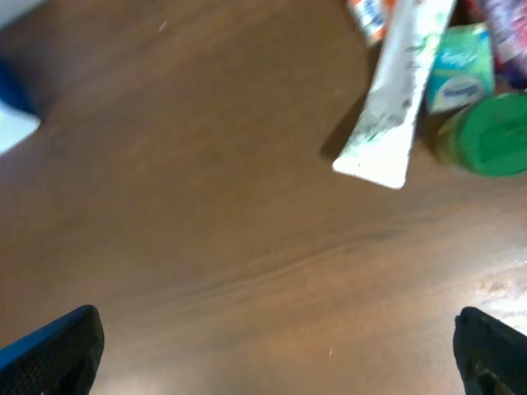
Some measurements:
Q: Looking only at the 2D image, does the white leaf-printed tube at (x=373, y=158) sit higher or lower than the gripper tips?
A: In the 2D image, the white leaf-printed tube at (x=373, y=158) appears higher than the gripper tips.
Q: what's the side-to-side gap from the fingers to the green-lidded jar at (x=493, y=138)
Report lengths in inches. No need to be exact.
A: For the green-lidded jar at (x=493, y=138): 7 inches to the right.
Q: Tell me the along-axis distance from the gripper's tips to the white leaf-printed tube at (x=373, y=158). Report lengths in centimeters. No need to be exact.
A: Around 27 centimeters to go.
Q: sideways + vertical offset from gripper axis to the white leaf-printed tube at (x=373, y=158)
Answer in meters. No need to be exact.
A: The sideways and vertical offset from the gripper's axis to the white leaf-printed tube at (x=373, y=158) is 0.10 meters to the right and 0.04 meters down.
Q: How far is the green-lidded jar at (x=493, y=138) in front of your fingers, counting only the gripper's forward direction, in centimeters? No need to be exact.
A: Estimated 21 centimeters.
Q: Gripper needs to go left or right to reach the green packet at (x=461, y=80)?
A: My answer: right.
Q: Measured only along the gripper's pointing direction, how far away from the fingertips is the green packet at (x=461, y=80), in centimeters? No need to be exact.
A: Approx. 28 centimeters.
